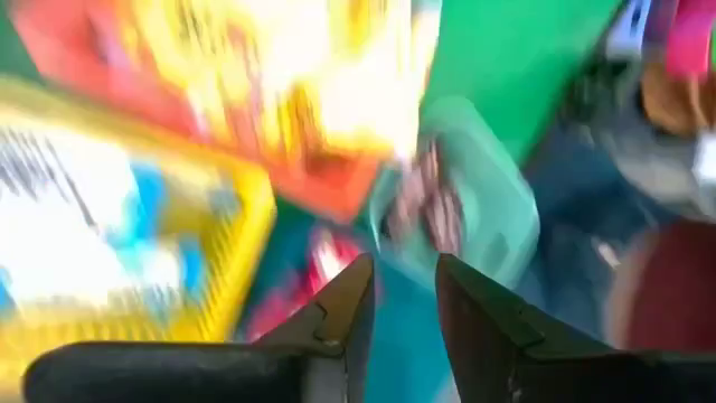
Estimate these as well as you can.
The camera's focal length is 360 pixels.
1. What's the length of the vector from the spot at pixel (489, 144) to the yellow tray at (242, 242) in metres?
0.176 m or so.
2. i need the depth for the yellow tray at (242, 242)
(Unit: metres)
Somewhere near 0.182 m.
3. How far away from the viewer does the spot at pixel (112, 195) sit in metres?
It's 0.164 m away.
